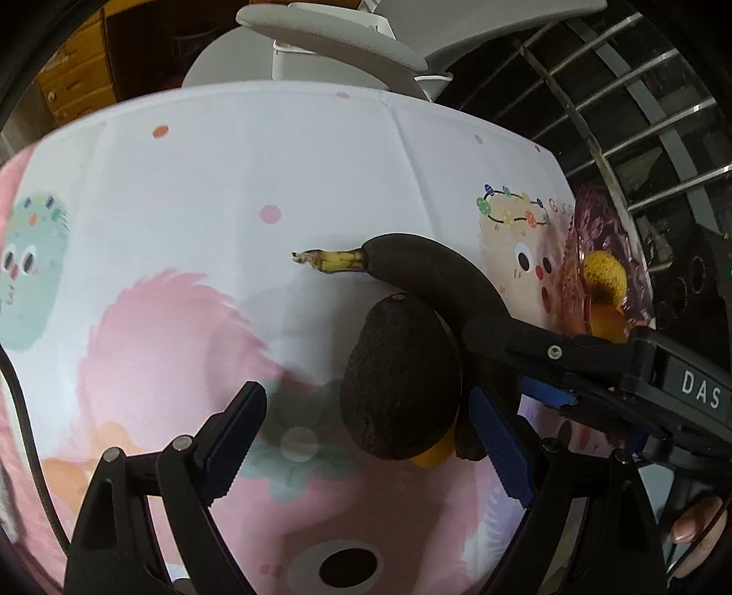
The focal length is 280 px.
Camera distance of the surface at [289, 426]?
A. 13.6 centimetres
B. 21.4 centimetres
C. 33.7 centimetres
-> A. 13.6 centimetres
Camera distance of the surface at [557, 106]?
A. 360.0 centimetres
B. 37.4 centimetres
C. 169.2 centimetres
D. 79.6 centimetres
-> B. 37.4 centimetres
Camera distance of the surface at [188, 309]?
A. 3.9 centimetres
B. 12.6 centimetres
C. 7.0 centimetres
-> B. 12.6 centimetres
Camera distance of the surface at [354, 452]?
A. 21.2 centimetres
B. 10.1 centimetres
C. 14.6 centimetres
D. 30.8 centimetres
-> C. 14.6 centimetres
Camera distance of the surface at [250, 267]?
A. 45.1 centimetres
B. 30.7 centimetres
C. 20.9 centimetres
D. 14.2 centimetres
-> D. 14.2 centimetres
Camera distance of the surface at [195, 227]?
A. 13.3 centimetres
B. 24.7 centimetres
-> A. 13.3 centimetres
